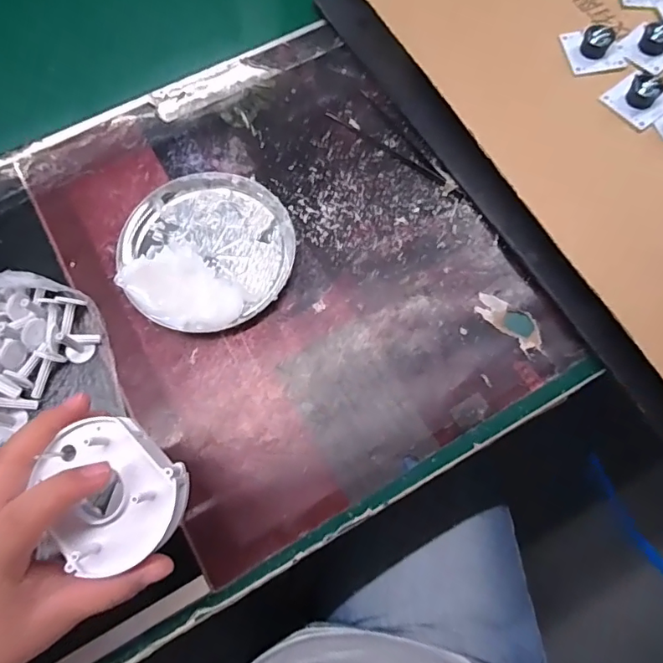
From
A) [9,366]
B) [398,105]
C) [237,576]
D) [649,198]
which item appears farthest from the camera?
[398,105]

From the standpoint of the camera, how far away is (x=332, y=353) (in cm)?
34.9

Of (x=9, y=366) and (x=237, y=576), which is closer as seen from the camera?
(x=237, y=576)

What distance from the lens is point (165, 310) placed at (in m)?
0.344

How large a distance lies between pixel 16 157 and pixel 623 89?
0.487 metres

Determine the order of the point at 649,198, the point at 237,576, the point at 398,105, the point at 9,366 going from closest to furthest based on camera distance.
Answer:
the point at 237,576 < the point at 9,366 < the point at 649,198 < the point at 398,105

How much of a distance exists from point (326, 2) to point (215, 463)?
0.411m

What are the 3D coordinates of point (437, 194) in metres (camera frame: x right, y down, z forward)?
(0.084, -0.108, 0.388)

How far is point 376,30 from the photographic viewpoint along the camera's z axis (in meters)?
0.424

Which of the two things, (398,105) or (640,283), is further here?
(398,105)

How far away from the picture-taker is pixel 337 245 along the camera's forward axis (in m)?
0.376

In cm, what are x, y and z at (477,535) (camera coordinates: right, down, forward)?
(14.0, 19.5, 47.0)

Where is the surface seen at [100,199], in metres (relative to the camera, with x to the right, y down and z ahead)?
(-0.182, -0.104, 0.386)

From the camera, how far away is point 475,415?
33.2 cm

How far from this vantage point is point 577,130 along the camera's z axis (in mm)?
393

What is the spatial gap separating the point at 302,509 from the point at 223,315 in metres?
0.142

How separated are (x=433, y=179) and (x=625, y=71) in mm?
172

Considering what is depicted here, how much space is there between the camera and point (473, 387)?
1.110 ft

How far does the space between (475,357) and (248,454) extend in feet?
0.558

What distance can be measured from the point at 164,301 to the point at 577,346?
0.954ft

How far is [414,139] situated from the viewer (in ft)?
1.328

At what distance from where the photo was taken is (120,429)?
234 millimetres

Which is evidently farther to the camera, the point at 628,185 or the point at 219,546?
the point at 628,185
